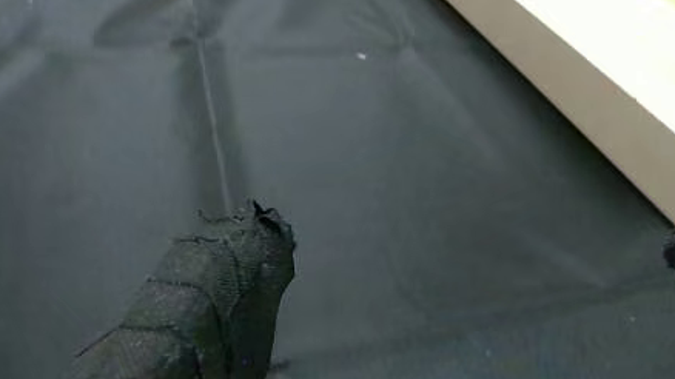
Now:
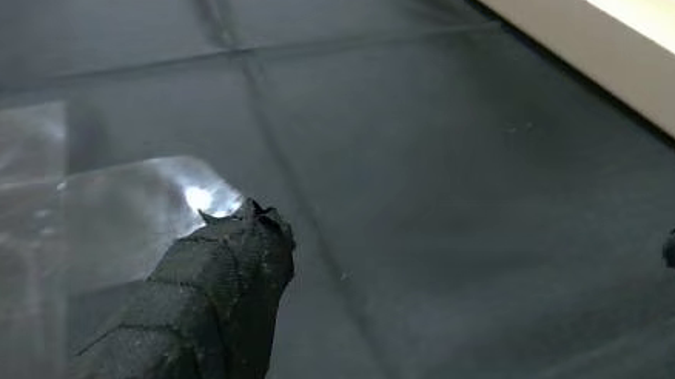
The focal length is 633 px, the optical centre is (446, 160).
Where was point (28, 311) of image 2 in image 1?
out of view
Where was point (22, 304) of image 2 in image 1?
out of view
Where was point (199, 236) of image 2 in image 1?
on the gripper
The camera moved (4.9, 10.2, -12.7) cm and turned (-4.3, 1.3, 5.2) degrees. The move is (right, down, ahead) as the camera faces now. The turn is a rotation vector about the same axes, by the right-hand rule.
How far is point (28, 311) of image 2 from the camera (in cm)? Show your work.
In image 1: out of view, so can't triangulate
Depth ≈ 16.2 cm
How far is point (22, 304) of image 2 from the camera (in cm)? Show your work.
In image 1: out of view, so can't triangulate
Depth ≈ 16.4 cm
